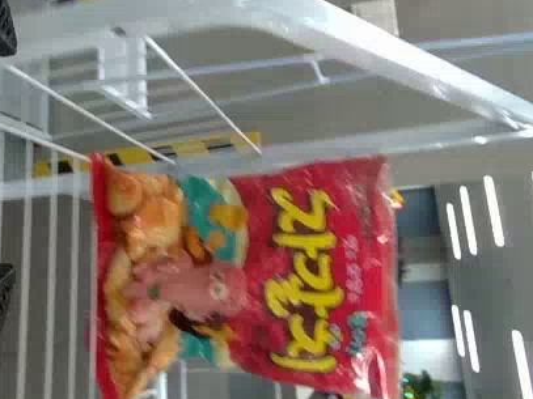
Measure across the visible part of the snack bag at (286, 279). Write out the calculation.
Actual span ≈ 20.6 cm
Opposite edges: (99, 285), (395, 277)
Span in the image = √((395 − 99)² + (285 − 277)²) = 296 px
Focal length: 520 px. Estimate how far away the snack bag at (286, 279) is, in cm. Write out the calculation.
Depth = focal length × actual span ÷ span in the image = 520 × 20.6 ÷ 296 = 36.2 cm
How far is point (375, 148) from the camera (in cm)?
40.9
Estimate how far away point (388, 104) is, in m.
1.405
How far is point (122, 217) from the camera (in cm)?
35.0
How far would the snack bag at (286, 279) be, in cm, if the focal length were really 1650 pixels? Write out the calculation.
Depth = focal length × actual span ÷ span in the image = 1650 × 20.6 ÷ 296 = 114.8 cm
